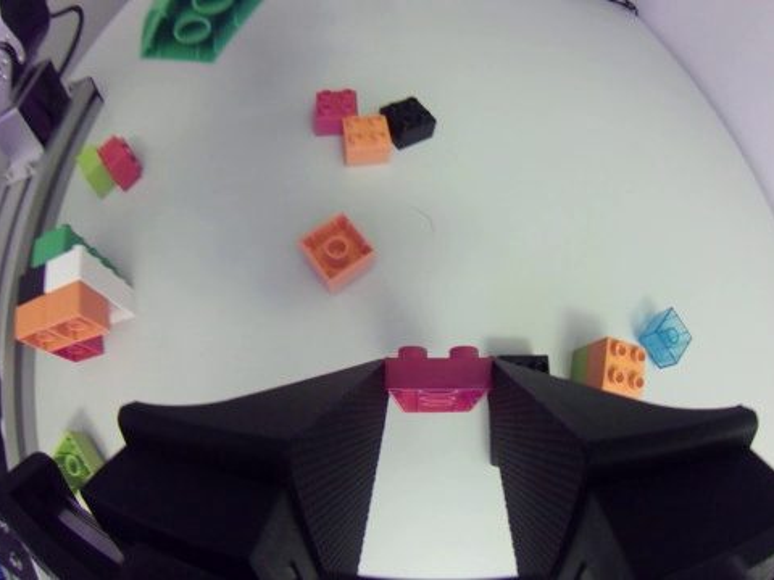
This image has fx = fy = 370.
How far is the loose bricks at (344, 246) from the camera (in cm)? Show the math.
Physical size: about 3.3 cm
Edge pixels: (313, 267), (362, 235)
Size in the image = sqrt((362 - 313)^2 + (267 - 235)^2) = 59 px
Depth = focal length * physical size / size in the image = 370 * 3.3 / 59 = 20.7 cm
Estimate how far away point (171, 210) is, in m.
0.201
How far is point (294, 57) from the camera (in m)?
0.281
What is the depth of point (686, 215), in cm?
31.8
